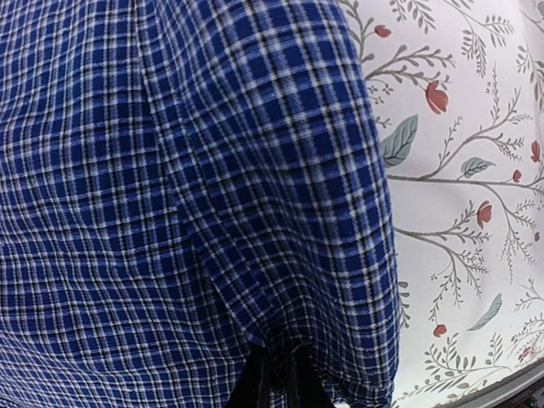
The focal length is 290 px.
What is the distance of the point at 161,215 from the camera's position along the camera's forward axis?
81 mm

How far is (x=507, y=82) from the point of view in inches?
3.95

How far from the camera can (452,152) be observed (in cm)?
9.8

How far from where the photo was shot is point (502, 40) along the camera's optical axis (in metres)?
0.097

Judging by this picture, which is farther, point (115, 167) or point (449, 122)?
point (449, 122)

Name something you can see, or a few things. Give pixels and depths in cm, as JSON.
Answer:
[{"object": "check", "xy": [170, 169], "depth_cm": 7.9}]

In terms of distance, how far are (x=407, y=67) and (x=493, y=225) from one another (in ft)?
0.270

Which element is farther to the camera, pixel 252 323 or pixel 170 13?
pixel 252 323

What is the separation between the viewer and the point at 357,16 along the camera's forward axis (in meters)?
0.084

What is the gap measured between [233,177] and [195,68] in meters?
0.031

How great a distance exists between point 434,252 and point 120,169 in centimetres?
11.6

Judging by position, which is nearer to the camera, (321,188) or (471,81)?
(321,188)

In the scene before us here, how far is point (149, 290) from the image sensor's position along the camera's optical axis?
8.3cm

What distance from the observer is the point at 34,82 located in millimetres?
66

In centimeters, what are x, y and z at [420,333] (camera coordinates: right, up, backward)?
(6.5, -5.8, -10.8)

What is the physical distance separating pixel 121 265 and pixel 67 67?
0.066m

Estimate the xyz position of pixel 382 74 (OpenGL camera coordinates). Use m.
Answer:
(0.038, 0.044, -0.088)

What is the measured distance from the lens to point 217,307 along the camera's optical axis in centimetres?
8.8
